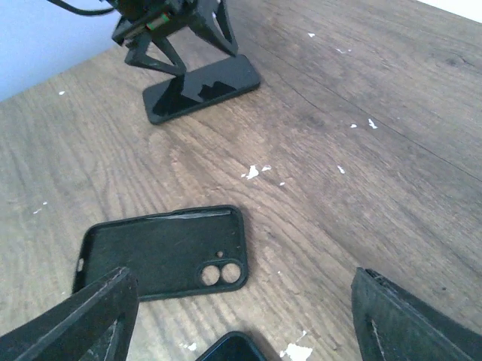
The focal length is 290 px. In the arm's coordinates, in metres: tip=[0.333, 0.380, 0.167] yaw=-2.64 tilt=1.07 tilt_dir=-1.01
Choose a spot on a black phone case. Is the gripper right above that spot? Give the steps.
Black phone case: pixel (166, 248)
Going straight down, the gripper lands at: (267, 344)
Gap right in the picture ≈ -0.086 m
Gap up in the picture ≈ 0.076 m
Picture right, in the arm's axes = (cos(yaw), sin(yaw)) = (cos(-2.64), sin(-2.64)) = (-0.877, -0.481)
Picture up, in the arm's axes = (-sin(yaw), cos(yaw)) = (0.481, -0.877)
Move = gap right * picture right + gap up * picture up = -0.086 * (-0.877, -0.481) + 0.076 * (0.481, -0.877) = (0.112, -0.025) m
Target = tip + move = (0.333, 0.380) + (0.112, -0.025) = (0.445, 0.355) m
Distance to move = sqrt(0.112^2 + (-0.025)^2) = 0.115 m
Lined up (within 0.02 m)? 0.115 >= 0.02, so no
